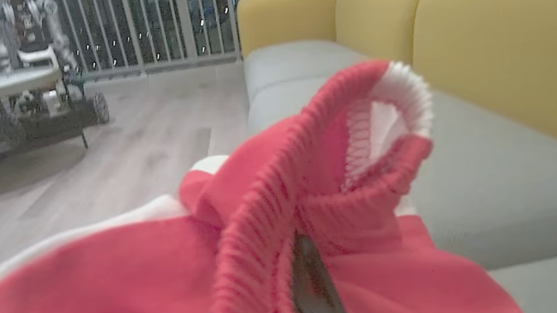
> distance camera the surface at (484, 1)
Estimated at 1.07 metres.
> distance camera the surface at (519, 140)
Estimated at 0.74 metres.
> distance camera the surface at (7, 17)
Estimated at 2.35 metres.
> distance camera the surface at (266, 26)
Estimated at 2.68 metres.
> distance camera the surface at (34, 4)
Estimated at 2.41 metres.
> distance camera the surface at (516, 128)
Estimated at 0.81 metres.
